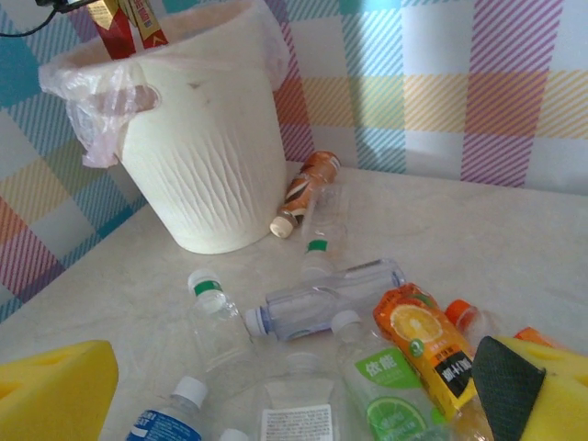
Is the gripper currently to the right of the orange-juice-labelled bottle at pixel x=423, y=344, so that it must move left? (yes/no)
No
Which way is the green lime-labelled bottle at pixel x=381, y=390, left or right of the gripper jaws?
Right, judging by the image.
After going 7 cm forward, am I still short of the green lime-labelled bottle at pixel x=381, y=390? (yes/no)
Yes
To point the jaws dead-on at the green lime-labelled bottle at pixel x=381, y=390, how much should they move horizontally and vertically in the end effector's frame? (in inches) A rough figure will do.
It's 3 in right and 7 in down.
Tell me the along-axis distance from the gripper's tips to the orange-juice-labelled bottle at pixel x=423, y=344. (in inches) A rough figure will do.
Approx. 7 in.
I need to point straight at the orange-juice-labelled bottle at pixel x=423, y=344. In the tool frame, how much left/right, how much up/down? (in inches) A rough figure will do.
It's 5 in right and 7 in down.
